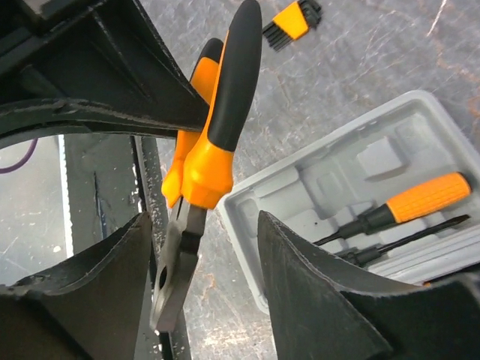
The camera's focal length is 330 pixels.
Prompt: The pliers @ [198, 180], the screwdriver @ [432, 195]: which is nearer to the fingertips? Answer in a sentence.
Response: Weighing the pliers @ [198, 180] against the screwdriver @ [432, 195], the one closer to the hand is the pliers.

